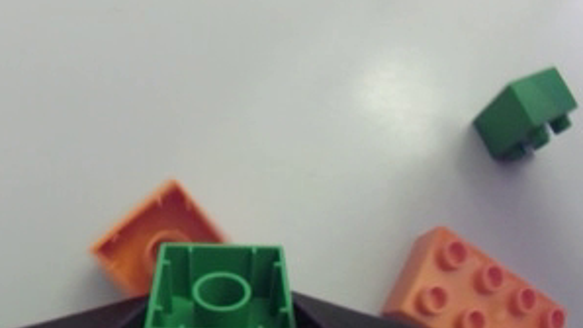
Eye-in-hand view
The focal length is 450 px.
### Now determine: the surface at <130, 163> or the small orange brick at <145, 235>, which is farther from the camera?
The surface at <130, 163>

### How far from the camera would you say the surface at <10, 270> is?
13.0 centimeters

### I want to know how far the surface at <77, 299> is from the camera.
13.1 centimeters

### Less than 5.8 centimeters between the lens and the dark green square brick at <222, 315>?
No

### distance the small orange brick at <145, 235> and the dark green square brick at <222, 315>
4.0 centimeters

### i need the depth for the surface at <274, 98>
16.7 centimeters

### Tell me the distance between the camera and the surface at <128, 168>.
15.0 centimeters

